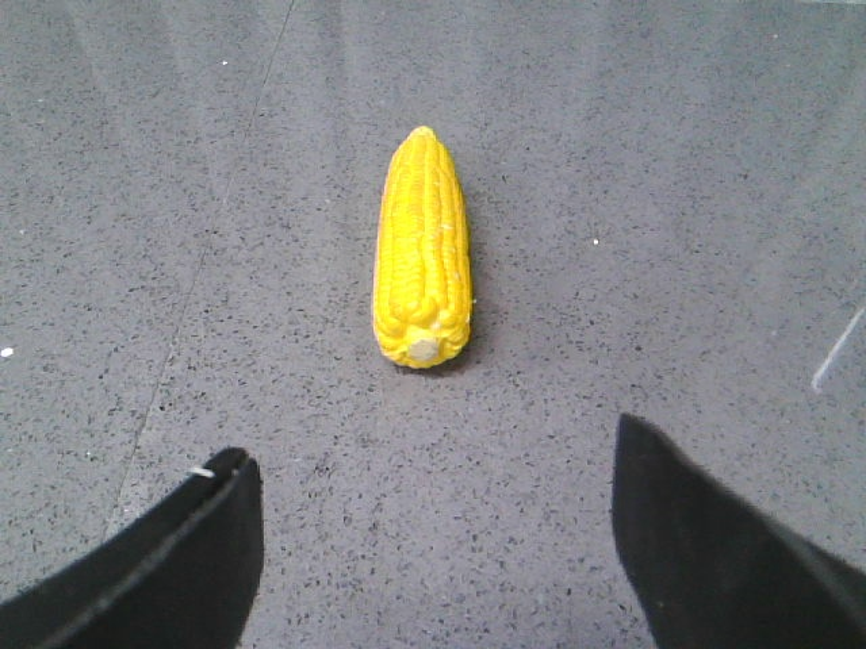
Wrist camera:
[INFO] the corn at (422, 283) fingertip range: 19 centimeters
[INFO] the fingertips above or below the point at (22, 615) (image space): above
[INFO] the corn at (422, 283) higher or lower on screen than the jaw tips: higher
